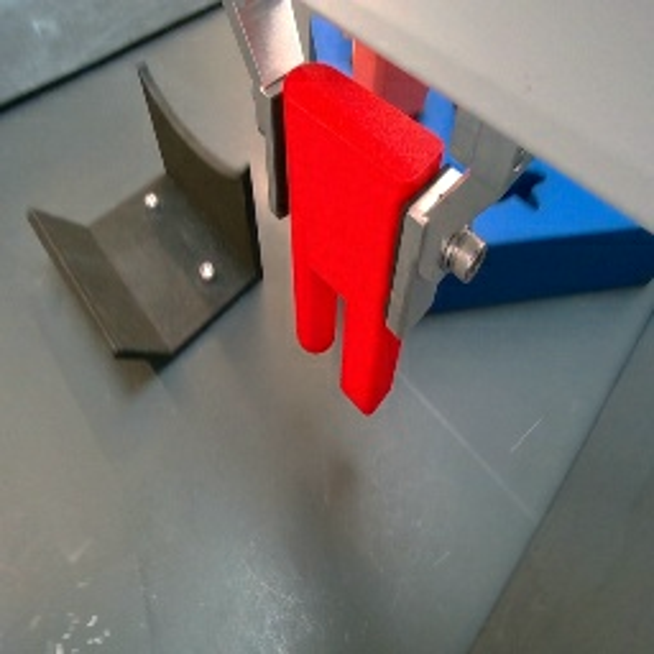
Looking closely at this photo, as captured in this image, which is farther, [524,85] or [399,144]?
[399,144]

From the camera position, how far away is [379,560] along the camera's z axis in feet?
0.686

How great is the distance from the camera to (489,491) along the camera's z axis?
226 mm

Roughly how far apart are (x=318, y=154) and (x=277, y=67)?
0.029m

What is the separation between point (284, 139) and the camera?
137 millimetres

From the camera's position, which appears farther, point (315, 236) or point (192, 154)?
point (192, 154)

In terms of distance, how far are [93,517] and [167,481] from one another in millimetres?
40

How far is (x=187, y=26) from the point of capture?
452 mm

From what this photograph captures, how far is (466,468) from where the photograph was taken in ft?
0.758

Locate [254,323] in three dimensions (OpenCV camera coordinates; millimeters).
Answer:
(-45, -3, 275)

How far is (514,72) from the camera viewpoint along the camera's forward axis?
0.207ft

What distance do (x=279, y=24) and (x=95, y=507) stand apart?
206 millimetres

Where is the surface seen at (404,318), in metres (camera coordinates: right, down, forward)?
(0.027, -0.003, 0.126)

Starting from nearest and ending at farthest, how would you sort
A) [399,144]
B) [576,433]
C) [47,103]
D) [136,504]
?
[399,144] < [136,504] < [576,433] < [47,103]

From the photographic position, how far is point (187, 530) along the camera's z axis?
21.5cm

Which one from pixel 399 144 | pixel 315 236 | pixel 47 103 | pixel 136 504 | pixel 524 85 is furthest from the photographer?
pixel 47 103

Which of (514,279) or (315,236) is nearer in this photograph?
(315,236)

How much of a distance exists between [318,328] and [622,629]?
5.99 inches

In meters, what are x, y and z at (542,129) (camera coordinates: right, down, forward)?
(0.036, -0.024, 0.063)

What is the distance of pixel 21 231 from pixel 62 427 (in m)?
0.147

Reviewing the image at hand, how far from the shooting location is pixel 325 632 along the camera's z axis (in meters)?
0.194

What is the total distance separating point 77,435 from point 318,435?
14.4 centimetres

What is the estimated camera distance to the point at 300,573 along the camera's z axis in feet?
0.676
